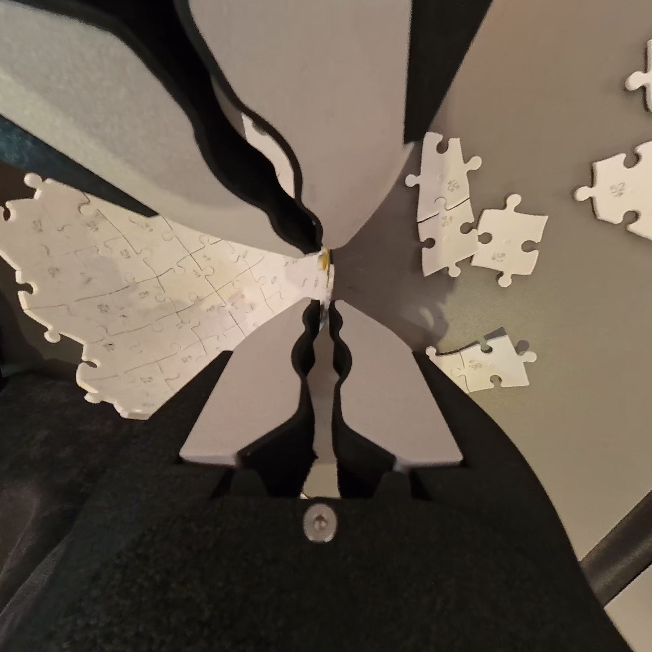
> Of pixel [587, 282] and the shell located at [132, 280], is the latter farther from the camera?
Yes.
